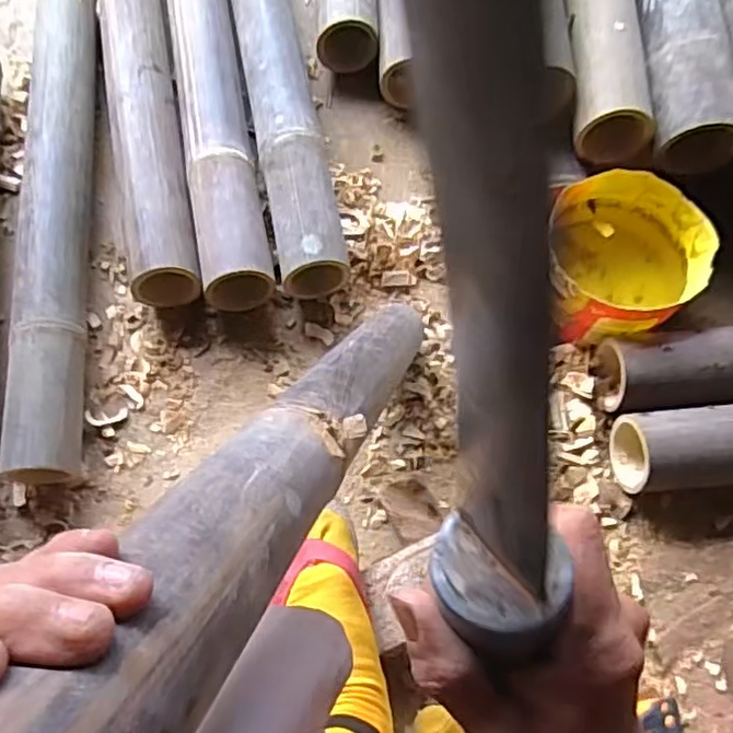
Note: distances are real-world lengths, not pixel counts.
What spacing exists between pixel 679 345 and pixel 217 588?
0.57 metres

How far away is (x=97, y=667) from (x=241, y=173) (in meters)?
0.61

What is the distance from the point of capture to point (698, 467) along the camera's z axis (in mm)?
621

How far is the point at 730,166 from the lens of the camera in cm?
71.2

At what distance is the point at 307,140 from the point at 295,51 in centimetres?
12.6

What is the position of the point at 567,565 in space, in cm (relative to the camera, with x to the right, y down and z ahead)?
(5.7, 5.8, 19.9)

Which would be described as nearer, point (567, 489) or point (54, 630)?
point (54, 630)

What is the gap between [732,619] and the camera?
24.39 inches

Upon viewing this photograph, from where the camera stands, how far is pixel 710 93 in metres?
0.68

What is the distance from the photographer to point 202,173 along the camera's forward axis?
0.69 m

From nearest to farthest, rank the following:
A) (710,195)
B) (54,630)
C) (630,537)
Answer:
(54,630)
(630,537)
(710,195)

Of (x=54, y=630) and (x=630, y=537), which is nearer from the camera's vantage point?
(x=54, y=630)

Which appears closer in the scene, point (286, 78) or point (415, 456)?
point (415, 456)

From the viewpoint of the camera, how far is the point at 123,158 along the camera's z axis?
0.70 metres

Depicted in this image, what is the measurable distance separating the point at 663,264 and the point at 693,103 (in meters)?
0.15

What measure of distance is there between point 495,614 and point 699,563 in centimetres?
52.9

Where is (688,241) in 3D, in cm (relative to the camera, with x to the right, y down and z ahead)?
(30.5, -11.6, 70.1)

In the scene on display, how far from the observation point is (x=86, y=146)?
0.73m

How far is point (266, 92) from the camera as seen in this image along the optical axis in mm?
731

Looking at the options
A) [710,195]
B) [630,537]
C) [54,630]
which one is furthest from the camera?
[710,195]

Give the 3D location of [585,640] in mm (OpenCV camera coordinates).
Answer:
(66, 84, 210)

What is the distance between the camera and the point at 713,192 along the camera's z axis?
0.72 m

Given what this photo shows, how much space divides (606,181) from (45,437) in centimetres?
57.7
